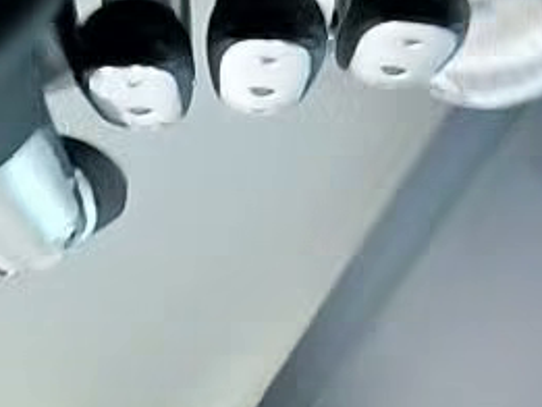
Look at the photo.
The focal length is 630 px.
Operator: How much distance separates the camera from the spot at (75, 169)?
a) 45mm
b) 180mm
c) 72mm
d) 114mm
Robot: d
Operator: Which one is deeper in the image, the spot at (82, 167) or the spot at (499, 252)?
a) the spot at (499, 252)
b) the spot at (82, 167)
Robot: a
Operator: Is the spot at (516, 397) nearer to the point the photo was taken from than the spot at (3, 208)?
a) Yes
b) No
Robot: b
